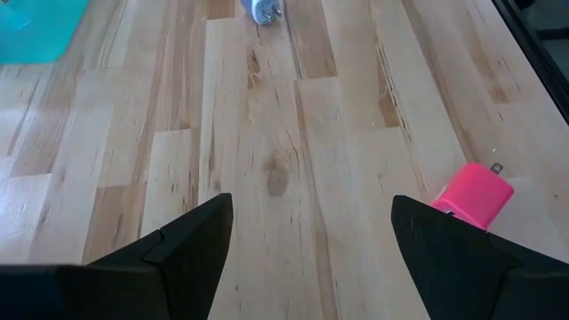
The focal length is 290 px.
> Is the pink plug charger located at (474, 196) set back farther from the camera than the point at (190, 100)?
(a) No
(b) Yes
a
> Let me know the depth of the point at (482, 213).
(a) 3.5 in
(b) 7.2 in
b
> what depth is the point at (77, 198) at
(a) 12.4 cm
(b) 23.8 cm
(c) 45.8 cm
b
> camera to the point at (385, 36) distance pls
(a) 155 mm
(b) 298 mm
b
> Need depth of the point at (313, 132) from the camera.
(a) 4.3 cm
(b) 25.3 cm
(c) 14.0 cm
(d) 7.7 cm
b
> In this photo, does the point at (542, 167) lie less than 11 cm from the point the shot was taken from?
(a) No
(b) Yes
a
